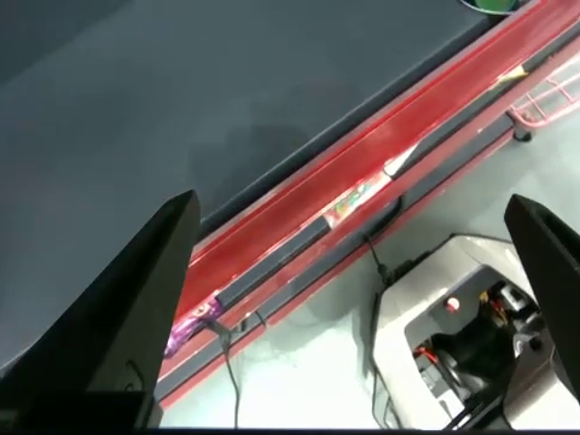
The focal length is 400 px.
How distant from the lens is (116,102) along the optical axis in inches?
9.36

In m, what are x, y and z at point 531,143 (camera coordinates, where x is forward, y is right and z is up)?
(1.148, 0.735, 0.227)

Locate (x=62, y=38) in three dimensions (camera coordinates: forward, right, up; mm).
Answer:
(248, -134, 106)

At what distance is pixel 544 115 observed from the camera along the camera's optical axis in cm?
107.9

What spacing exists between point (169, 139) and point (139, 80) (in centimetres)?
4.2

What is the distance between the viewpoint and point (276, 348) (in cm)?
109.3

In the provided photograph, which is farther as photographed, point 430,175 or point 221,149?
point 430,175

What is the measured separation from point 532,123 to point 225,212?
112.4 centimetres

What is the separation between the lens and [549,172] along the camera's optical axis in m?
1.141

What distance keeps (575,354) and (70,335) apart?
11.4cm

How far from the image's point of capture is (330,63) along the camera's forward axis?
0.232m

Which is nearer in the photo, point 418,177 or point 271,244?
point 271,244

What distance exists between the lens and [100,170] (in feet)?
0.754

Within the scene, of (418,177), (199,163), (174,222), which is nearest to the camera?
(174,222)

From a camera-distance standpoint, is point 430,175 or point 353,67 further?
point 430,175

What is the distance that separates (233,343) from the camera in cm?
101.7

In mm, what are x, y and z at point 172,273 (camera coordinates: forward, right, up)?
(107, -31, -15)

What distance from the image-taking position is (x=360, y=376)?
3.587ft

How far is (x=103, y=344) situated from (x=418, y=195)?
1061mm

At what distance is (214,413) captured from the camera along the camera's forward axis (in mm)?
1072

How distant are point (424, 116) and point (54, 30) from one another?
0.752ft

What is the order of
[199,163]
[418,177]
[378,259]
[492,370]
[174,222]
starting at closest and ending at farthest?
[174,222] < [199,163] < [418,177] < [492,370] < [378,259]

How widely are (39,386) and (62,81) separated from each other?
222 mm
